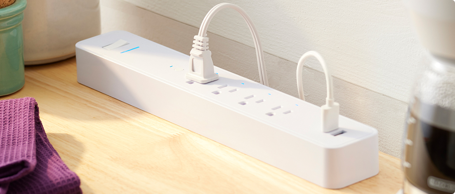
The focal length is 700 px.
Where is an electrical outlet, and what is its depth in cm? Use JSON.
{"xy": [230, 110], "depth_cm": 64.9}
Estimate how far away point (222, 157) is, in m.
0.654
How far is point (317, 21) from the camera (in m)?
0.720
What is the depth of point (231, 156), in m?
0.655
